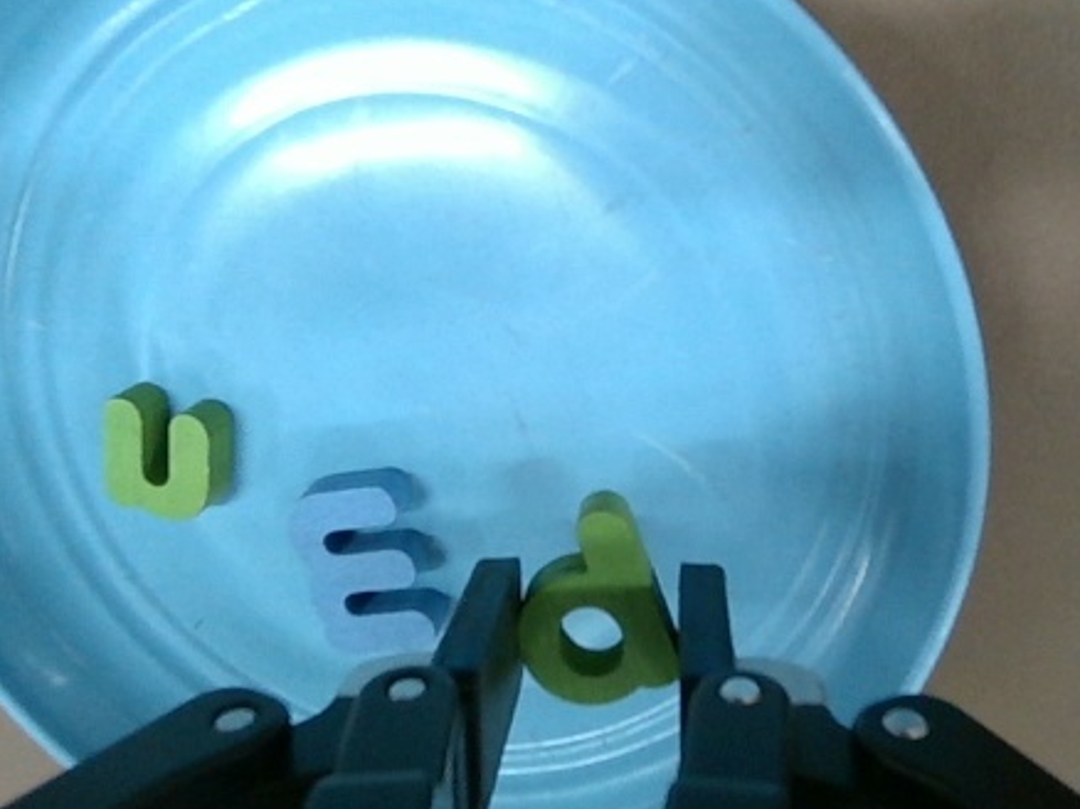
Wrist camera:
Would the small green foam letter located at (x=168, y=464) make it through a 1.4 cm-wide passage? no
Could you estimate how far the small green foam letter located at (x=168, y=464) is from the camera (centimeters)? approximately 18.9 cm
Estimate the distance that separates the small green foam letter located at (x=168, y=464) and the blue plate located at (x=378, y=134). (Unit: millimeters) approximately 81 mm
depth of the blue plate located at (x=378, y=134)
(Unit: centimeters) approximately 17.0 cm
